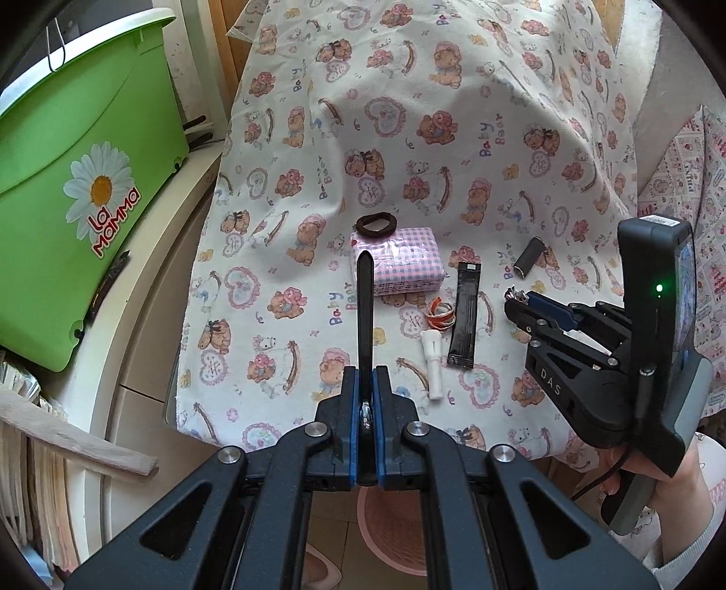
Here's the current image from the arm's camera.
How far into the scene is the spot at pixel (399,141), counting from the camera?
20.5 centimetres
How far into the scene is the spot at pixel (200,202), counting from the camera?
33.3 centimetres
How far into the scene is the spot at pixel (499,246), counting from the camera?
25.4 centimetres
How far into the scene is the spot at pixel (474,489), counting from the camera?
6.1 centimetres
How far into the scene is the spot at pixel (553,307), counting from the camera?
17.9 centimetres
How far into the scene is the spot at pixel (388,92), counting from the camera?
18.0 centimetres
